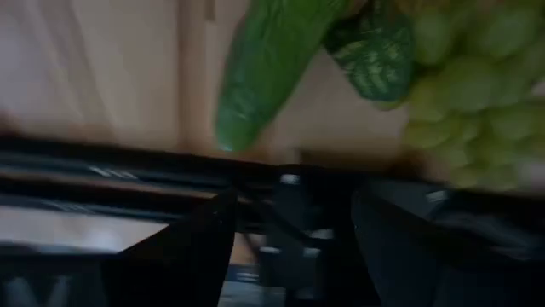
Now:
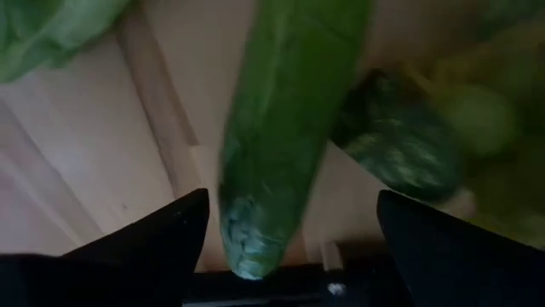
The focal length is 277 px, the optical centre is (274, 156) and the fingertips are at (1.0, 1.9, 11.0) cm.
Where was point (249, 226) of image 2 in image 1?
[250, 91]
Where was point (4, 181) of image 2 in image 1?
out of view
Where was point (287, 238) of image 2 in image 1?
[264, 119]
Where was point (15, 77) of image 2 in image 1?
out of view
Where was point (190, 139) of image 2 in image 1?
[209, 15]
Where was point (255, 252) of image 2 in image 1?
[241, 117]
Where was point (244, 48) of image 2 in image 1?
out of view
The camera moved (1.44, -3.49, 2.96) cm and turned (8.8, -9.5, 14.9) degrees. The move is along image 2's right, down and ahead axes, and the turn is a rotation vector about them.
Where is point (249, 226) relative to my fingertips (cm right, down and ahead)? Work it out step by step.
Match in image 1: (250, 91)
Lens distortion: small
Without the rotation = (250, 91) rotated by (-8.8, 9.5, -14.9) degrees = (286, 137)
Parallax in y = 137 - 226 = -89 px
Pixels from centre = 137 - 156 = -19 px
Depth = (focal length × move down - pixels from centre × move ahead) / parallax = (277 × (-3.49) - (-19) × 2.96) / (-89) = (-966.73 - (-56.24)) / (-89) = -910.49 / (-89) = 10.2 cm
Right of the camera = (x - centre x) × depth / focal length = (249 - 274) × 10.2 / 277 = -0.9 cm
Down from the camera = (y - centre y) × depth / focal length = (226 - 156) × 10.2 / 277 = 2.6 cm
From the fingertips = (right, down, depth) - fingertips = (-0.9, 2.6, 10.2) - (1.0, 1.9, 11.0) = (-1.9, 0.7, -0.8) cm
Between the fingers? yes
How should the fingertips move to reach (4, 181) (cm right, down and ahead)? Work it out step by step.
Match in image 1: out of view, so can't triangulate
Depth ≈ 13.6 cm
Right of the camera = (x - centre x) × depth / focal length = (4 - 274) × 13.6 / 277 = -13.3 cm
Down from the camera = (y - centre y) × depth / focal length = (181 - 156) × 13.6 / 277 = 1.2 cm
From the fingertips = (right, down, depth) - fingertips = (-13.3, 1.2, 13.6) - (1.0, 1.9, 11.0) = (-14.3, -0.7, 2.6) cm
Between the fingers? no
